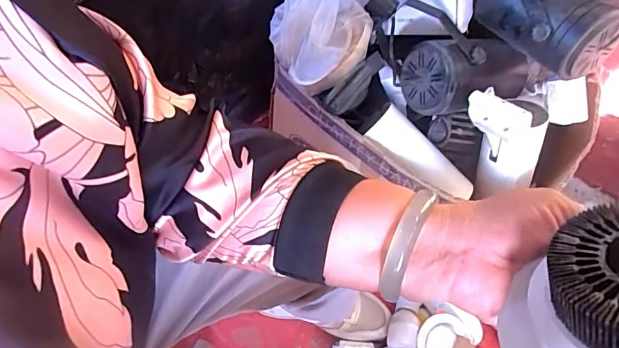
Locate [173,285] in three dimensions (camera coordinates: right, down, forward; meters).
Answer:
(-0.119, 0.097, 0.385)

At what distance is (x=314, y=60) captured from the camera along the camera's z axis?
60.3cm

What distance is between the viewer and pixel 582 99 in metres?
0.63

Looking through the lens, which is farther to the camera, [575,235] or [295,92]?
[295,92]

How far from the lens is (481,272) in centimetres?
26.2

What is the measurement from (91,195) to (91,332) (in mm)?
78

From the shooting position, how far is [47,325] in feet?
0.72

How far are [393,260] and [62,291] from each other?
7.39 inches

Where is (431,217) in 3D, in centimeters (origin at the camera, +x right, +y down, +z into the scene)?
(7.5, 2.7, 27.7)

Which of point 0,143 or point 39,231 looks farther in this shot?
point 39,231

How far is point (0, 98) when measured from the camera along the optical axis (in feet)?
0.55

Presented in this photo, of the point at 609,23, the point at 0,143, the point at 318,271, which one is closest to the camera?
the point at 0,143

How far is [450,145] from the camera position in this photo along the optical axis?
70.9 cm

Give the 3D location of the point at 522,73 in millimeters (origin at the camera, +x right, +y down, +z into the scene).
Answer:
(310, -145, 673)

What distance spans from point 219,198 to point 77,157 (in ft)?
0.37

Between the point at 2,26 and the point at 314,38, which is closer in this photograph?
the point at 2,26

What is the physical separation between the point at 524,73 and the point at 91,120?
637 millimetres

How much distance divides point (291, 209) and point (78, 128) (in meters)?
0.14

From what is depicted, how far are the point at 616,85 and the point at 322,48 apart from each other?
1.564 feet

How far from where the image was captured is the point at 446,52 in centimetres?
59.9

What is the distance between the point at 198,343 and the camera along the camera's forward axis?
0.74 meters

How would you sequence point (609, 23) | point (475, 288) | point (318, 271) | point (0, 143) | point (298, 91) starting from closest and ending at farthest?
point (0, 143)
point (475, 288)
point (318, 271)
point (609, 23)
point (298, 91)

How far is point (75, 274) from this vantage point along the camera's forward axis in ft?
0.78
